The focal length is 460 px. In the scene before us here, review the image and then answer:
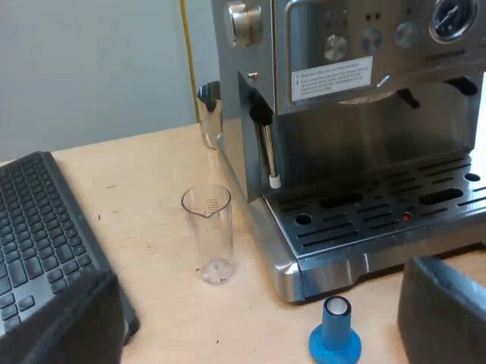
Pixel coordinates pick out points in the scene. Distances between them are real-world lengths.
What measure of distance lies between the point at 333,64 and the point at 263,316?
27.5 centimetres

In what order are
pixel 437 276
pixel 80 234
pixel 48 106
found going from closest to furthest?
1. pixel 437 276
2. pixel 80 234
3. pixel 48 106

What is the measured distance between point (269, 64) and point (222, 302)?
272 millimetres

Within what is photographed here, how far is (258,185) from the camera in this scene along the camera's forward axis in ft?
1.826

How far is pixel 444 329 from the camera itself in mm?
97

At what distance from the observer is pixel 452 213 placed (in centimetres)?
52.2

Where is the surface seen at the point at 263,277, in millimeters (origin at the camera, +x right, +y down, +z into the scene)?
(16, 98, 540)

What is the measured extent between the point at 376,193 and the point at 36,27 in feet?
3.533

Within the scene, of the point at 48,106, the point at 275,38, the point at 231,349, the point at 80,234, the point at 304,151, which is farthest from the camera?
the point at 48,106

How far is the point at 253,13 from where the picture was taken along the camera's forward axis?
381mm

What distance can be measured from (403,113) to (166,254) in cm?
33.9

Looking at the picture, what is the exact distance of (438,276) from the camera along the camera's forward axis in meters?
0.102

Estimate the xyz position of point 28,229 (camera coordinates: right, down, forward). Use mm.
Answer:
(-288, 48, 608)

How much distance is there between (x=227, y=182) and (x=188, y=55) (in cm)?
79.7

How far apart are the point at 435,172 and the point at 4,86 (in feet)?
3.873

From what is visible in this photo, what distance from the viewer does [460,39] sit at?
386 millimetres

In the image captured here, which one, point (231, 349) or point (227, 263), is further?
point (227, 263)

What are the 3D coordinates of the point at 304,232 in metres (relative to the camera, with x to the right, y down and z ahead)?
(0.062, 0.044, 0.512)

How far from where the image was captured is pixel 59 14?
1.229 metres

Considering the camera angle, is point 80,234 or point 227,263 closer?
point 227,263

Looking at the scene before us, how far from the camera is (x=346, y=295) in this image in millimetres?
511

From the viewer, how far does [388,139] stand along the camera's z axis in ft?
1.886

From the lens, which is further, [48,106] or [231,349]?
[48,106]
